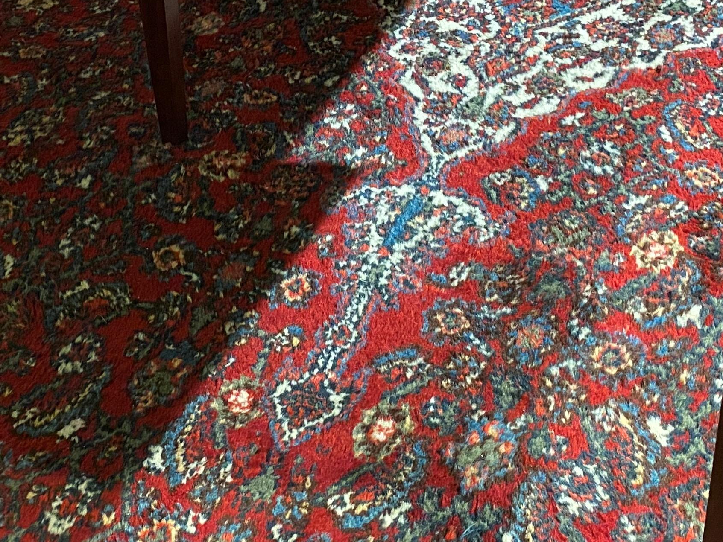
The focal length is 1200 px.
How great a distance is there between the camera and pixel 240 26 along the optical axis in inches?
85.4

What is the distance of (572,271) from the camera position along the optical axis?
168 centimetres

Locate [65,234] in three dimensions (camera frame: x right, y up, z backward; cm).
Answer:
(-43, 5, -173)

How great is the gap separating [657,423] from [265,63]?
3.14 ft

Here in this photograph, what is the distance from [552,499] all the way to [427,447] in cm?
15

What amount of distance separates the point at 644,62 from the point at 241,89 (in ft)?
2.30

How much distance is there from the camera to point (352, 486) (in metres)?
1.40

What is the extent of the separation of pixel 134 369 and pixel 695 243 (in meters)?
0.79

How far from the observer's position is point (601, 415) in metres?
1.48

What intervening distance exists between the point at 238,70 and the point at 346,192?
15.4 inches

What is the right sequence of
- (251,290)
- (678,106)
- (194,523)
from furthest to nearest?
(678,106)
(251,290)
(194,523)

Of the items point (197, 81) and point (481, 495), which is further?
point (197, 81)

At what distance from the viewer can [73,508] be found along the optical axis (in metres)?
1.37

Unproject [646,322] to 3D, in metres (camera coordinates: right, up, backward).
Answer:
(0.37, -0.06, -1.60)

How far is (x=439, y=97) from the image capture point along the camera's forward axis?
200 cm

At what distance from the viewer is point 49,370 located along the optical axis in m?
1.53

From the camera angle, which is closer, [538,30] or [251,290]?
[251,290]

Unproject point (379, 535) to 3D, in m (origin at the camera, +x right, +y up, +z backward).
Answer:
(0.02, -0.28, -1.35)

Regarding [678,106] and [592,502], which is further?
[678,106]

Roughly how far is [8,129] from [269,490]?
2.82 ft

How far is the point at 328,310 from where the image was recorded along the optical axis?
5.31 feet

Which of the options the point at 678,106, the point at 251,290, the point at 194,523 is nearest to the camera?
the point at 194,523

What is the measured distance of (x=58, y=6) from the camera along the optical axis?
224cm
